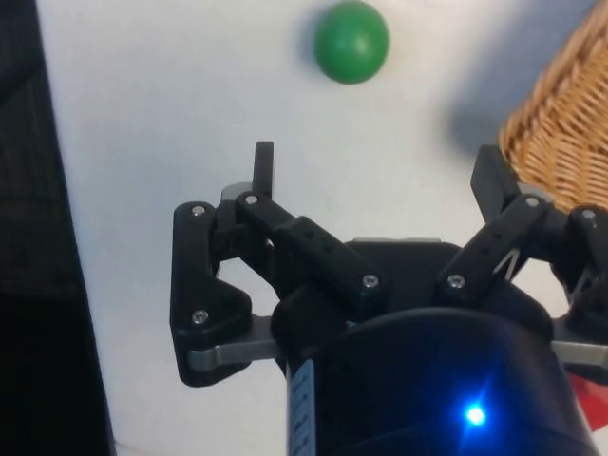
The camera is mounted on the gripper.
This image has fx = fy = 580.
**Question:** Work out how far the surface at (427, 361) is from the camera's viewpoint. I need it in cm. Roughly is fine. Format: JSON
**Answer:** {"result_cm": 11}

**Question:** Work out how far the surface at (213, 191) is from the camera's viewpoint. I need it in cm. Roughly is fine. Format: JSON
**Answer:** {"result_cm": 41}

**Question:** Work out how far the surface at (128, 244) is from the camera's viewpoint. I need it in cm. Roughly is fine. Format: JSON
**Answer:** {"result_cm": 44}

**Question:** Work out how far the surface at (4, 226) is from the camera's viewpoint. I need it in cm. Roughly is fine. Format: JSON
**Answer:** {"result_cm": 138}

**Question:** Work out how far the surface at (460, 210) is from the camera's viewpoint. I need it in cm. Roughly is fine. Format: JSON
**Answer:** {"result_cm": 42}

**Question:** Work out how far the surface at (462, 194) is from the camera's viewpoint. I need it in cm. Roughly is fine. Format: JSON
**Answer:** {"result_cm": 41}

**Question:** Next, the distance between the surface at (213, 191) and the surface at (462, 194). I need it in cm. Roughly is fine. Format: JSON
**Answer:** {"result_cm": 18}

